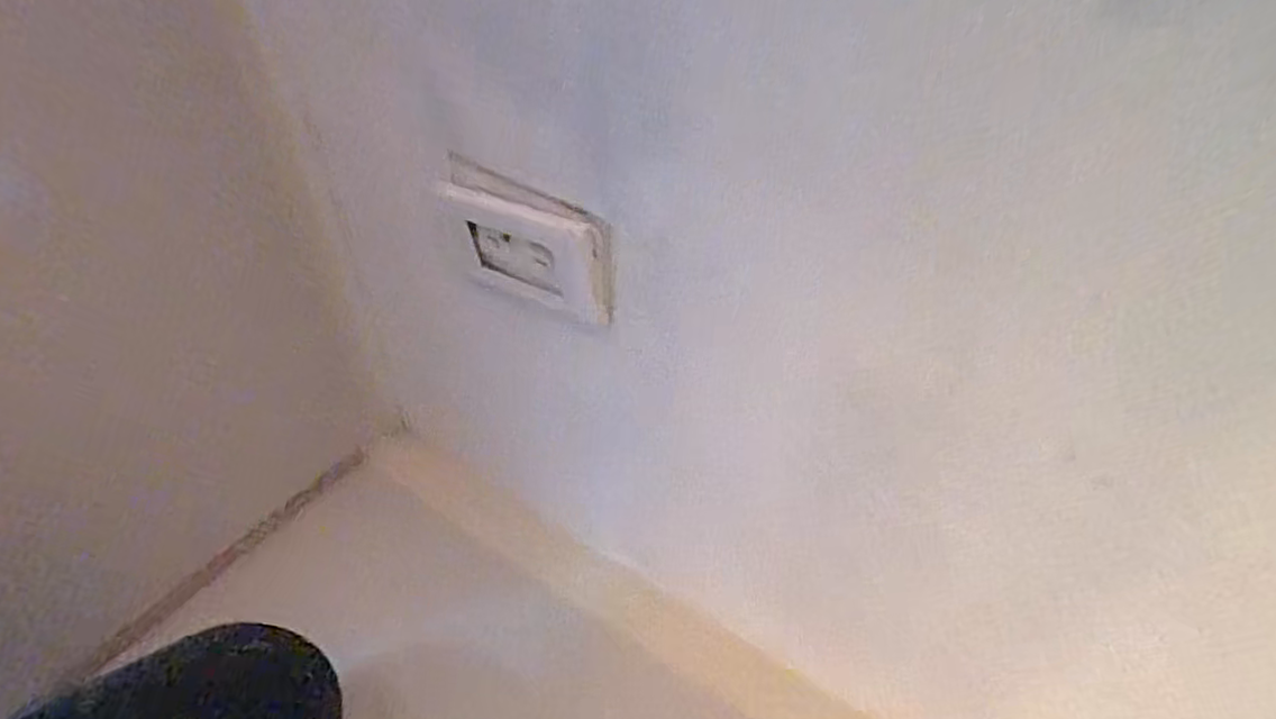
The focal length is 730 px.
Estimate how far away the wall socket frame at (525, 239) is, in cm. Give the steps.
Edges: (438, 199), (615, 277)
Physical size ~ 12.2 cm
Size in the image = sqrt((615 - 438)**2 + (277 - 199)**2) = 193 px
Distance from the camera = focal length * physical size / size in the image = 730 * 12.2 / 193 = 46.1 cm
